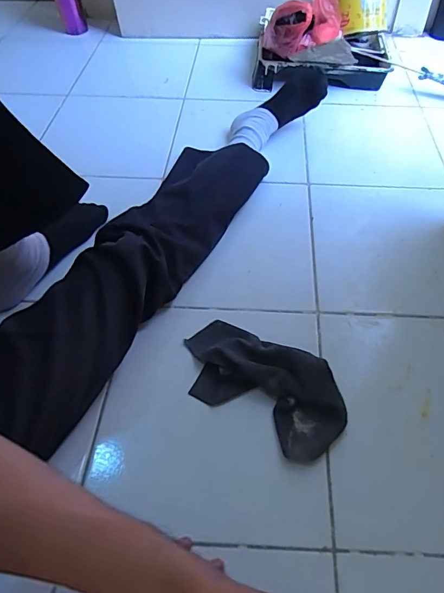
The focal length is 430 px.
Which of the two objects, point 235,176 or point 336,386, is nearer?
point 336,386

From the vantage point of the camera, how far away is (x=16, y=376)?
545mm

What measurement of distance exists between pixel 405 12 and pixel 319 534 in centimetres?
132.4

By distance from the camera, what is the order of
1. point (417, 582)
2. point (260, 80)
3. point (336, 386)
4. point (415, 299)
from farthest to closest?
point (260, 80) → point (415, 299) → point (336, 386) → point (417, 582)

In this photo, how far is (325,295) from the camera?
0.703 meters

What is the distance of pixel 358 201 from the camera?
2.671 feet

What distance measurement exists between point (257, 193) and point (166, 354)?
37.1 cm

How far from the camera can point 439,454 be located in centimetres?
57.0

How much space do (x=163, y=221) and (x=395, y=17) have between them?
3.457ft

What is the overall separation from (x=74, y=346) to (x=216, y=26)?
1.028 metres

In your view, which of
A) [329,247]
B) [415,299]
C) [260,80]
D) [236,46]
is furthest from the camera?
[236,46]

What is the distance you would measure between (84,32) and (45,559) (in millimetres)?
1353

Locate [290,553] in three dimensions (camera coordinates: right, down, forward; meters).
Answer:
(0.079, 0.275, 0.530)

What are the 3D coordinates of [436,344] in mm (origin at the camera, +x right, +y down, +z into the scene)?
(323, 67, 641)

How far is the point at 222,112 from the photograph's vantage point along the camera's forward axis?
98.3cm

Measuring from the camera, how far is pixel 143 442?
1.971 feet

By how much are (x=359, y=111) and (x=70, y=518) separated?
3.188 ft

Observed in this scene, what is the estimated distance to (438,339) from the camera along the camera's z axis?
0.645 m

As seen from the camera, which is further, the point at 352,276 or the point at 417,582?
the point at 352,276

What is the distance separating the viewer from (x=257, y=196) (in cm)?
84.1

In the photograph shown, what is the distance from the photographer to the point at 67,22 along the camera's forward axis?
1186 millimetres

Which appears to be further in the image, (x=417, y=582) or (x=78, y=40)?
(x=78, y=40)

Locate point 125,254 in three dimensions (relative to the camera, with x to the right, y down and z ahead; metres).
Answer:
(-0.130, -0.062, 0.596)
